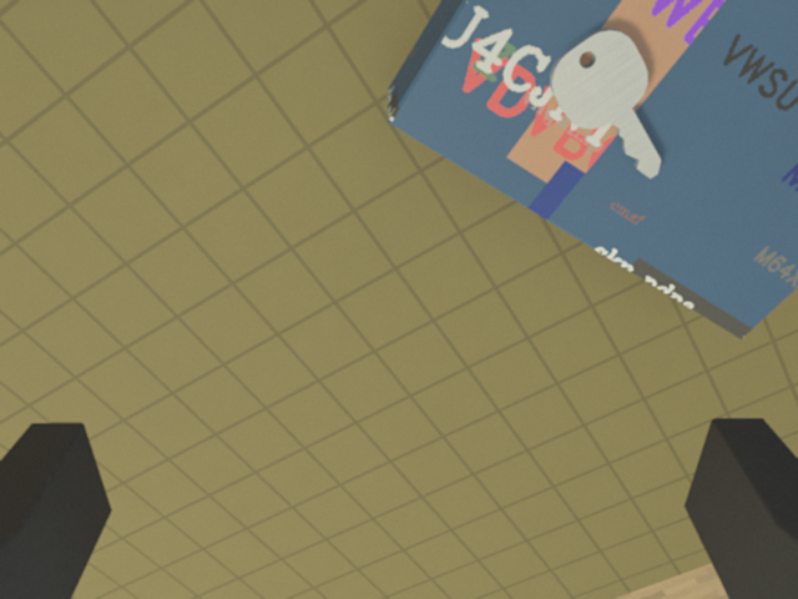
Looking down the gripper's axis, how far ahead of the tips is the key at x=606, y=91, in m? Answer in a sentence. The forward distance from the fingertips along the gripper's axis to the key at x=606, y=91 is 0.095 m.
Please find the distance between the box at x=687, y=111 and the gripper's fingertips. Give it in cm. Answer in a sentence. The separation between the fingertips and the box at x=687, y=111 measures 12.6 cm.
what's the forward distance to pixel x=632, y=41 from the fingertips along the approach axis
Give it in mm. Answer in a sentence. To be level with pixel x=632, y=41, the gripper must still advance 98 mm.
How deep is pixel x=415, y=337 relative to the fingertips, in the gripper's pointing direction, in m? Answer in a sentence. Pixel x=415, y=337 lies ahead of the gripper tips, along the gripper axis, by 0.134 m.
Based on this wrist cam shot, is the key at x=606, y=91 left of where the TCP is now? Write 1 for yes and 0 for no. 0
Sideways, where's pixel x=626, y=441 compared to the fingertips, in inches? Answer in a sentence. Relative to the jaws, the side-to-side position of pixel x=626, y=441 is 3.8 in to the right.
